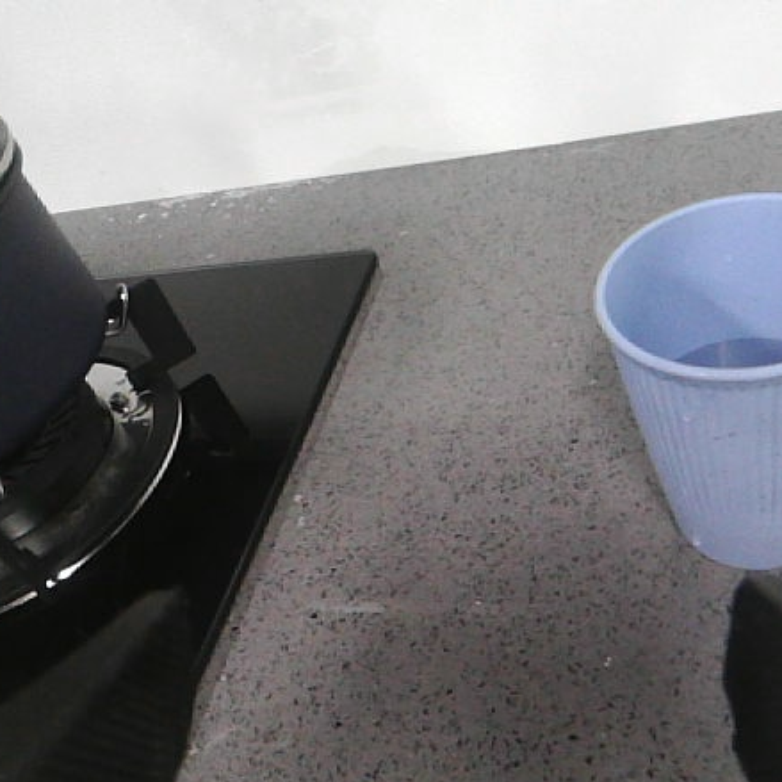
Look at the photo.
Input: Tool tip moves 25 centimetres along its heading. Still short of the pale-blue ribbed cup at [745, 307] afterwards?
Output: No.
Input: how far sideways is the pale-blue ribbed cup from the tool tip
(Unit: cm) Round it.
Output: 10 to the right
